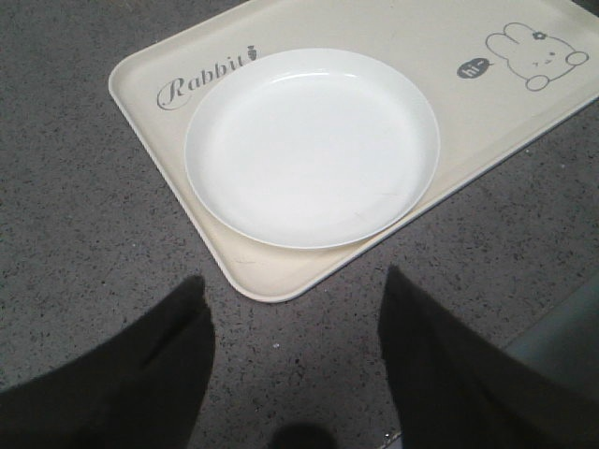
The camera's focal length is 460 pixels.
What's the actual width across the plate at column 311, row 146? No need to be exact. around 18 centimeters
